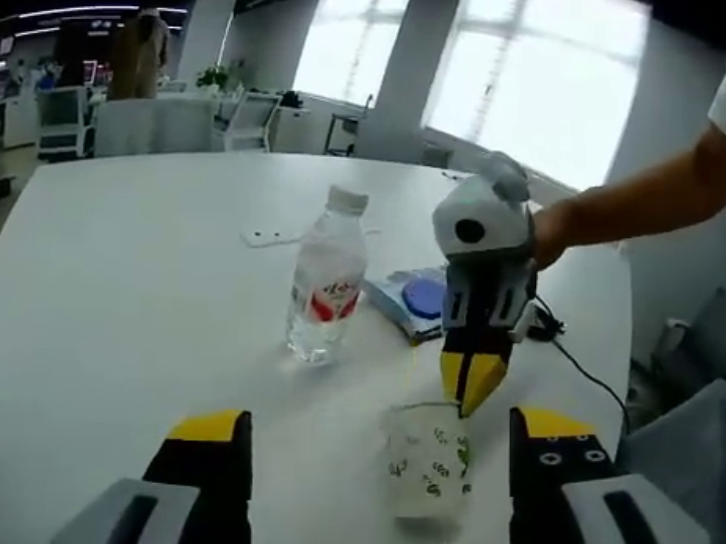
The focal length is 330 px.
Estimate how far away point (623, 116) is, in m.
1.767
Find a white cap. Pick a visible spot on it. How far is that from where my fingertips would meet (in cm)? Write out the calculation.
Where the fingertips would meet: at (374, 395), depth: about 12.4 cm
White cap: at (345, 201), depth: about 24.9 cm
Ahead = object depth - fingertip depth = 24.9 - 12.4 = 12.5 cm
Right of the fingertips: about -2.4 cm
Down from the fingertips: about -10.2 cm
Total distance = sqrt(ahead^2 + right^2 + down^2) = sqrt(12.5^2 + (-2.4)^2 + (-10.2)^2) = 16.3 cm
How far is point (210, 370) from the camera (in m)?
0.267
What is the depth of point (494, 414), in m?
0.318
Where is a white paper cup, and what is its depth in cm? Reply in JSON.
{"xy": [425, 435], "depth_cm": 20.0}
